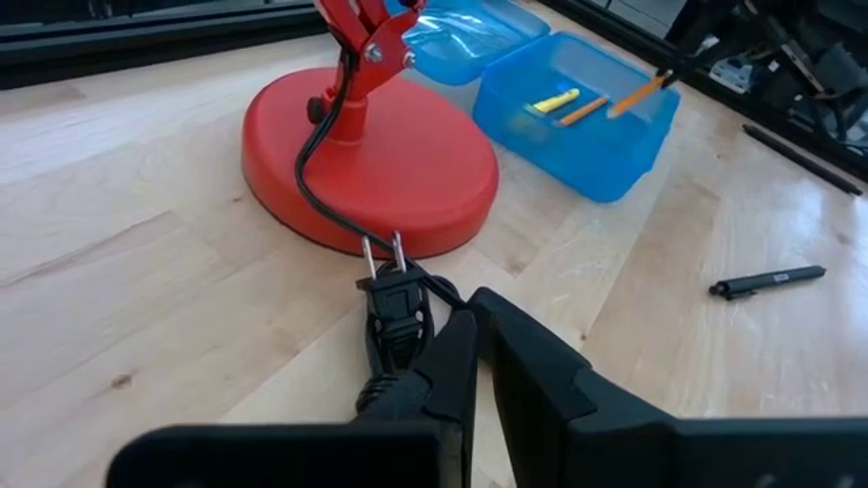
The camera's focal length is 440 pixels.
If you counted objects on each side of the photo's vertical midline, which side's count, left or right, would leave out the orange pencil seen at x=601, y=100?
Left
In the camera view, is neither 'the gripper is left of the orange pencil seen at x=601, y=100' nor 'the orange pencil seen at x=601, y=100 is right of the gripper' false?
Yes
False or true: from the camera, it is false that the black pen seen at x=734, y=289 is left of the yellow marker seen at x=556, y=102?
True
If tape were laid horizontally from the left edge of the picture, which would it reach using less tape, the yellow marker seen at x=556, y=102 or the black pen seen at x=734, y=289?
The yellow marker
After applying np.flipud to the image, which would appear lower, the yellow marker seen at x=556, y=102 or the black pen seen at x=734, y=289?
The yellow marker
